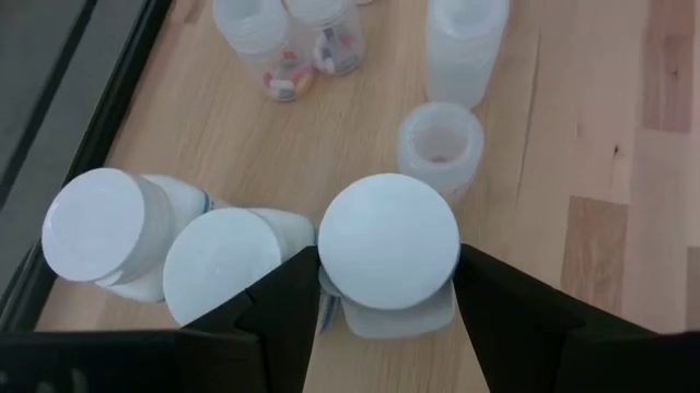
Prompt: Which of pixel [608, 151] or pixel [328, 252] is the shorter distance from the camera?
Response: pixel [328, 252]

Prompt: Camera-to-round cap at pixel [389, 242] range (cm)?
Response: 10.0 cm

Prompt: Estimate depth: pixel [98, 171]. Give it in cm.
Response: 12.1 cm

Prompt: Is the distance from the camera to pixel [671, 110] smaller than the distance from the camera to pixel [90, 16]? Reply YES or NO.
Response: YES

